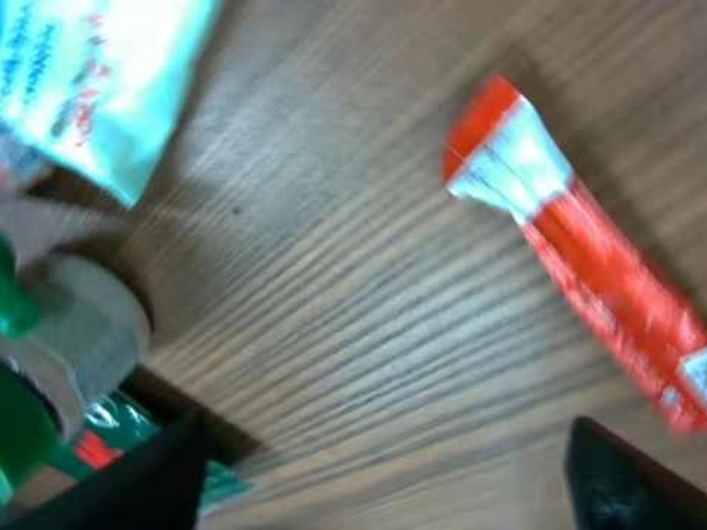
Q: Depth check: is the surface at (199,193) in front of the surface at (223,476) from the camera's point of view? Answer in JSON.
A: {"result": true}
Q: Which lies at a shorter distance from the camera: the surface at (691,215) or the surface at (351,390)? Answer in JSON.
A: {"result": "surface at (691,215)"}
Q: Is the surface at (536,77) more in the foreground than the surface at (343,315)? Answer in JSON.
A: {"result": true}
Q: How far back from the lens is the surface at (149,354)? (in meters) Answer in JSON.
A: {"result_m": 0.254}
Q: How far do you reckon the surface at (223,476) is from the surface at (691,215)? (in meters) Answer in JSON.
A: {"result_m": 0.259}
